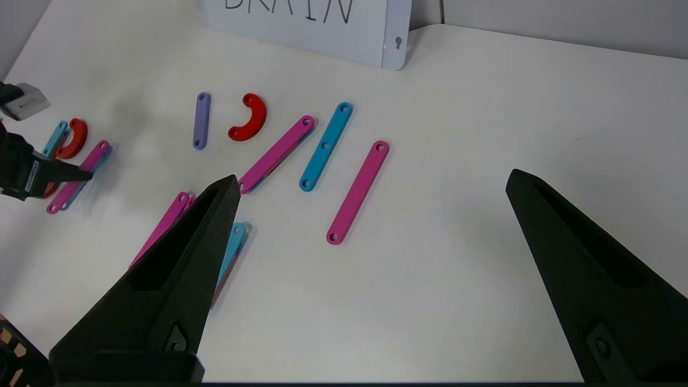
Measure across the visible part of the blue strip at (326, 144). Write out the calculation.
Actual size: about 12.0 cm
Opposite edges: (303, 190), (348, 102)
Size in the image = sqrt((348 - 303)^2 + (190 - 102)^2) = 99 px
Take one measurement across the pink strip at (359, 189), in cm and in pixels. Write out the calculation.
Actual size: about 13.0 cm
Opposite edges: (331, 244), (384, 141)
Size in the image = sqrt((384 - 331)^2 + (244 - 141)^2) = 116 px
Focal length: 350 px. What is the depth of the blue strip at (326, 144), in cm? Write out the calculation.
Distance from the camera = focal length * actual size / size in the image = 350 * 12.0 / 99 = 42.4 cm
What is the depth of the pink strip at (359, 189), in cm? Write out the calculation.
Distance from the camera = focal length * actual size / size in the image = 350 * 13.0 / 116 = 39.2 cm
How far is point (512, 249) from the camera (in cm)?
33.3
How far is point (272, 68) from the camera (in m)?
0.486
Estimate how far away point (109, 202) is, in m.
0.519
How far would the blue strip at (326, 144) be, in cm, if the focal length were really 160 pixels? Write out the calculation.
Distance from the camera = focal length * actual size / size in the image = 160 * 12.0 / 99 = 19.4 cm
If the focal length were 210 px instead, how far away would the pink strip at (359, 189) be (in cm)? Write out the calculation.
Distance from the camera = focal length * actual size / size in the image = 210 * 13.0 / 116 = 23.5 cm
